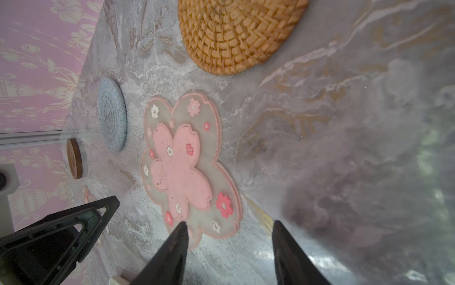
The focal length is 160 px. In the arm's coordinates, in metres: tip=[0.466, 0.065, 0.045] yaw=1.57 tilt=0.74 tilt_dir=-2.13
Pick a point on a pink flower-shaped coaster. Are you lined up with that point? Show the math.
Pink flower-shaped coaster: at (188, 183)
Going straight down, the gripper lands at: (249, 210)
Gap right in the image ≈ -0.068 m
Gap up in the image ≈ 0.004 m
Image right, in the arm's axes = (cos(yaw), sin(yaw)) = (cos(1.57), sin(1.57)) = (0.001, 1.000)
Image up, in the arm's axes = (-sin(yaw), cos(yaw)) = (-1.000, 0.001)
Move = gap right · image right + gap up · image up = -0.068 · (0.001, 1.000) + 0.004 · (-1.000, 0.001) = (-0.004, -0.068) m
New position = tip + move = (0.466, 0.065) + (-0.004, -0.068) = (0.462, -0.003) m
Distance to move = √((-0.004)² + (-0.068)²) = 0.068 m
Lined up (within 0.02 m)? 0.068 ≥ 0.02, so no
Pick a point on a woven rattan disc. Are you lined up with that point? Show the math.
Woven rattan disc: at (233, 32)
Going straight down, the gripper lands at: (249, 210)
Gap right in the image ≈ -0.008 m
Gap up in the image ≈ 0.113 m
Image right, in the arm's axes = (cos(yaw), sin(yaw)) = (cos(1.57), sin(1.57)) = (0.001, 1.000)
Image up, in the arm's axes = (-sin(yaw), cos(yaw)) = (-1.000, 0.001)
Move = gap right · image right + gap up · image up = -0.008 · (0.001, 1.000) + 0.113 · (-1.000, 0.001) = (-0.113, -0.008) m
New position = tip + move = (0.466, 0.065) + (-0.113, -0.008) = (0.353, 0.057) m
Distance to move = √((-0.113)² + (-0.008)²) = 0.113 m
Lined up (within 0.02 m)? 0.113 ≥ 0.02, so no
